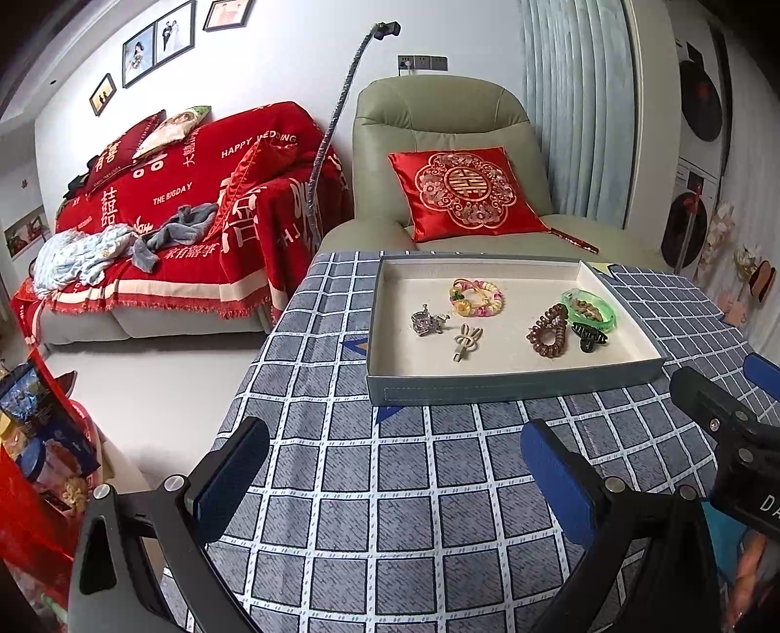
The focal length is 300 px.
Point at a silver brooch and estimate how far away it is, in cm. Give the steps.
Pixel: (423, 322)
Endpoints: (412, 315), (442, 329)
Apparent size = √((442 - 412)² + (329 - 315)²) = 33 px
Actual size ≈ 3.4 cm
Distance = focal length · actual size / apparent size = 300 · 3.4 / 33 = 30.9 cm
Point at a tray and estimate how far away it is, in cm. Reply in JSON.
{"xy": [434, 379], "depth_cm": 21.2}
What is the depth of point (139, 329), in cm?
97.1
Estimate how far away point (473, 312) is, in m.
0.314
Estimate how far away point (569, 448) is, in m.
0.188
